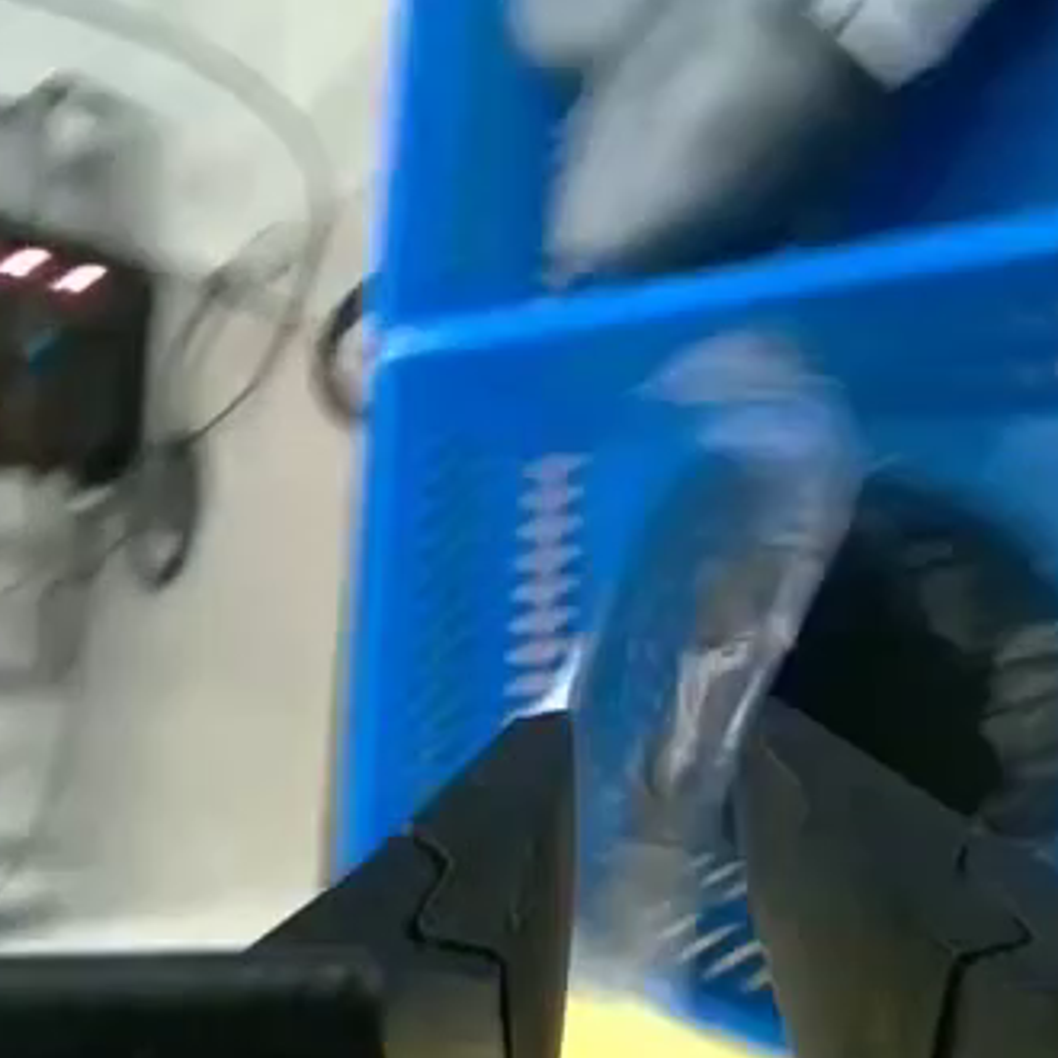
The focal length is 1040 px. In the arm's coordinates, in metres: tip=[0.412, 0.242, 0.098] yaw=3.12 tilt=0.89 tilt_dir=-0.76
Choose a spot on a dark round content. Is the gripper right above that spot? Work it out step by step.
Dark round content: at (950, 646)
Spot straight below the gripper: (949, 743)
Offset right in the image ≈ 0.002 m
Offset up in the image ≈ 0.015 m
Image right, in the arm's axes = (cos(yaw), sin(yaw)) = (cos(3.12), sin(3.12)) = (-1.000, 0.022)
Image up, in the arm's axes = (-sin(yaw), cos(yaw)) = (-0.022, -1.000)
Move = offset right × image right + offset up × image up = 0.002 × (-1.000, 0.022) + 0.015 × (-0.022, -1.000) = (-0.002, -0.015) m
Goal = tip + move = (0.412, 0.242) + (-0.002, -0.015) = (0.410, 0.227) m
Distance to move = √((-0.002)² + (-0.015)²) = 0.015 m
Lined up (within 0.02 m)? 0.015 < 0.02, so yes
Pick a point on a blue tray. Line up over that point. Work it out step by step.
Blue tray: at (463, 575)
Spot straight below the gripper: (949, 743)
Offset right in the image ≈ -0.093 m
Offset up in the image ≈ 0.036 m
Image right, in the arm's axes = (cos(yaw), sin(yaw)) = (cos(3.12), sin(3.12)) = (-1.000, 0.022)
Image up, in the arm's axes = (-sin(yaw), cos(yaw)) = (-0.022, -1.000)
Move = offset right × image right + offset up × image up = -0.093 × (-1.000, 0.022) + 0.036 × (-0.022, -1.000) = (0.092, -0.038) m
Goal = tip + move = (0.412, 0.242) + (0.092, -0.038) = (0.504, 0.204) m
Distance to move = √(0.092² + (-0.038)²) = 0.100 m
Lined up to begin with (within 0.02 m)? 0.100 ≥ 0.02, so no
